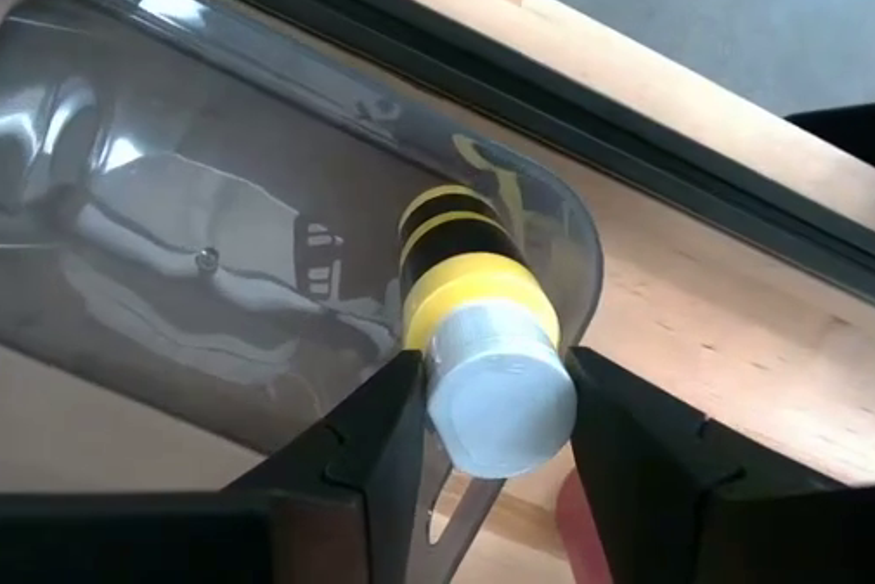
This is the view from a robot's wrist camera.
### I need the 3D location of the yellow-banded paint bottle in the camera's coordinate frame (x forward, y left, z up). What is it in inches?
[4.1, -0.2, -0.3]

